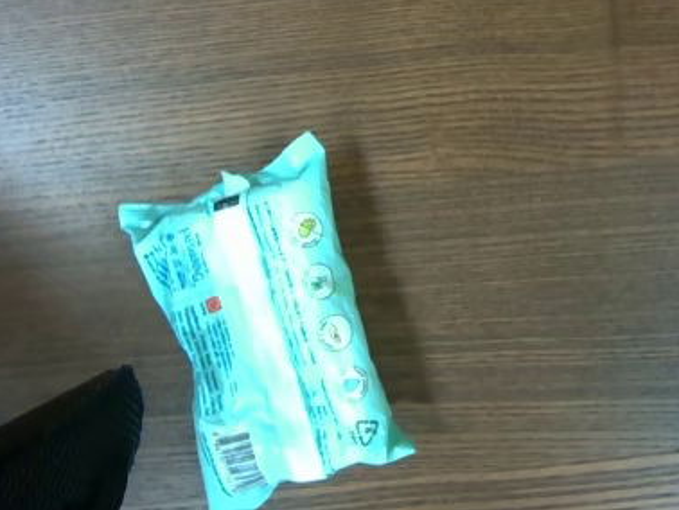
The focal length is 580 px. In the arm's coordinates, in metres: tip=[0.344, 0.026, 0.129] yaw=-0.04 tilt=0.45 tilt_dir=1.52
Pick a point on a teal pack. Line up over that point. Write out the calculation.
Teal pack: at (236, 250)
Where the gripper would land: (420, 281)
Offset right in the image ≈ -0.065 m
Offset up in the image ≈ 0.014 m
Image right, in the arm's axes = (cos(yaw), sin(yaw)) = (cos(-0.04), sin(-0.04)) = (0.999, -0.040)
Image up, in the arm's axes = (-sin(yaw), cos(yaw)) = (0.040, 0.999)
Move = offset right · image right + offset up · image up = -0.065 · (0.999, -0.040) + 0.014 · (0.040, 0.999) = (-0.064, 0.017) m
Target = tip + move = (0.344, 0.026) + (-0.064, 0.017) = (0.280, 0.043) m
Length of the move = √((-0.064)² + 0.017²) = 0.066 m
Already lined up (within 0.02 m)? 0.066 ≥ 0.02, so no
